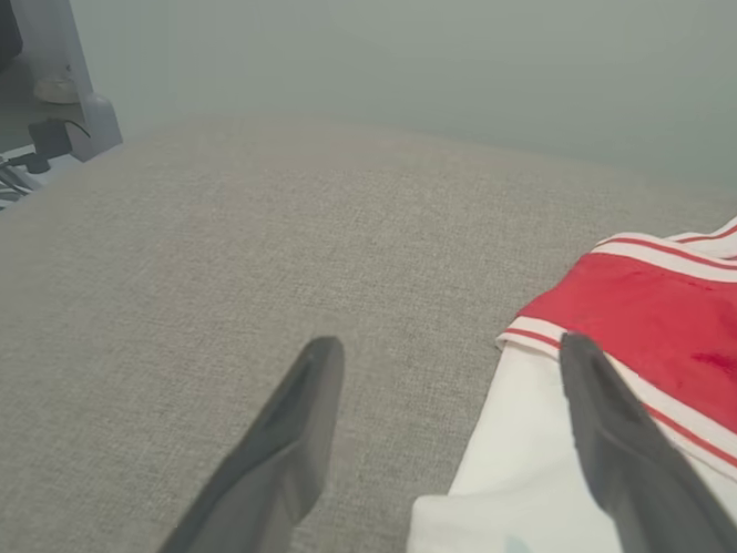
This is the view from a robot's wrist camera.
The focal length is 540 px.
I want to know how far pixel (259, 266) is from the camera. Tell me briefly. The camera sees pixel (259, 266) at a depth of 27.2 cm.
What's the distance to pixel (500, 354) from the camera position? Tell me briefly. Pixel (500, 354) has a depth from the camera of 21.7 cm.
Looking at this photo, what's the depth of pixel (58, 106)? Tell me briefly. The distance from the camera to pixel (58, 106) is 148.2 cm.
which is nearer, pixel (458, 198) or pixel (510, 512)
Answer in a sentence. When pixel (458, 198) and pixel (510, 512) are compared by distance to the camera, the closer is pixel (510, 512).
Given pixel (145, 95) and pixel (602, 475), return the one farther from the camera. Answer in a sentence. Between pixel (145, 95) and pixel (602, 475), the greater distance from the camera belongs to pixel (145, 95).
